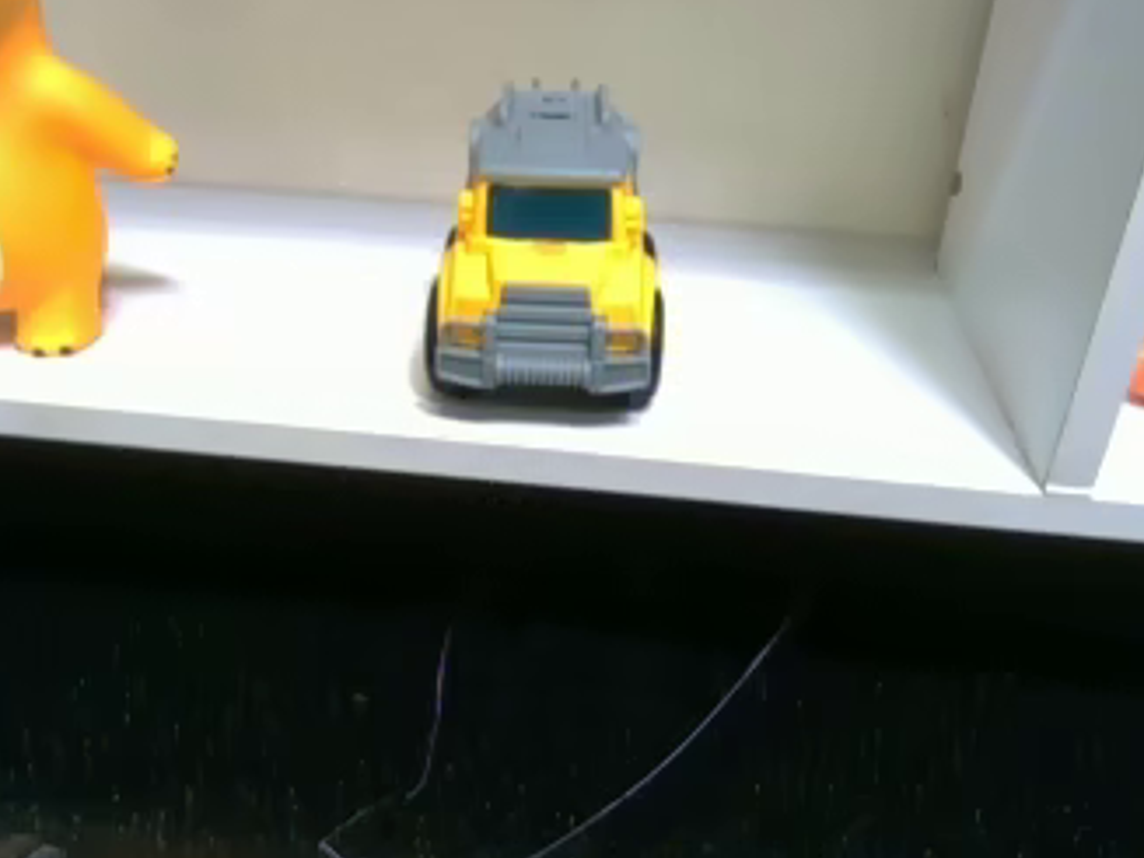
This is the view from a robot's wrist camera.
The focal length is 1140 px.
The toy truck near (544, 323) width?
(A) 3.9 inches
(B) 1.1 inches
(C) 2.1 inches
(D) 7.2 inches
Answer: C
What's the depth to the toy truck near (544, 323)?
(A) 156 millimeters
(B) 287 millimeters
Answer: B
